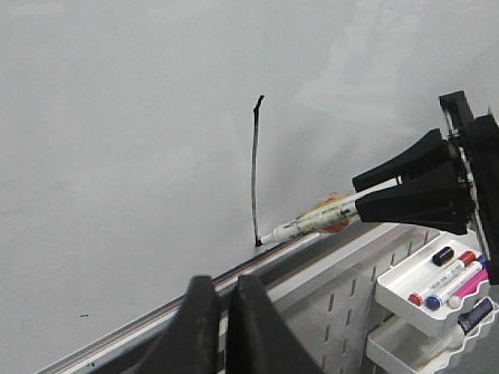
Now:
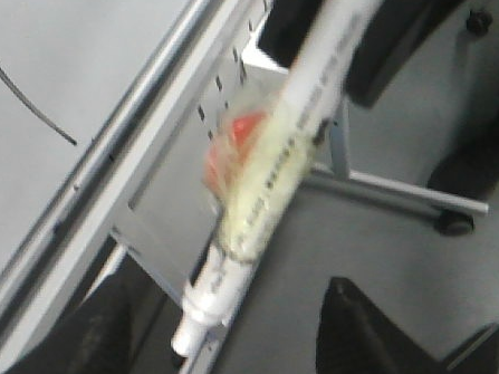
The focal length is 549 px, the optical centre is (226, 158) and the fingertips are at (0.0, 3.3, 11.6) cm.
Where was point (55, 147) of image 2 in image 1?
[247, 234]
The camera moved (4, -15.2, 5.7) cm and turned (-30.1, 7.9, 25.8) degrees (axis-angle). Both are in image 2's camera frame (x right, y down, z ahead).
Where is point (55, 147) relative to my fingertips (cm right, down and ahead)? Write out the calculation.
In image 1: (247, 234)
Lens distortion: small
Without the rotation = (247, 234) rotated by (30.1, -7.9, -25.8) degrees = (135, -57)
Disparity in y = -57 − 147 = -204 px
Pixels from centre = -57 − 158 = -215 px
Depth = (focal length × move down − pixels from centre × move ahead) ÷ disparity = (549 × (-15.2) − (-215) × 5.7) ÷ (-204) = (-8344.8 − (-1225.5)) ÷ (-204) = -7119.3 ÷ (-204) = 34.9 cm
Right of the camera = (x − centre x) × depth ÷ focal length = (55 − 226) × 34.9 ÷ 549 = -10.9 cm
Down from the camera = (y − centre y) × depth ÷ focal length = (147 − 158) × 34.9 ÷ 549 = -0.7 cm
From the fingertips = (right, down, depth) − fingertips = (-10.9, -0.7, 34.9) − (0.0, 3.3, 11.6) = (-10.9, -4.0, 23.3) cm
Is that point where the fingertips would close? no
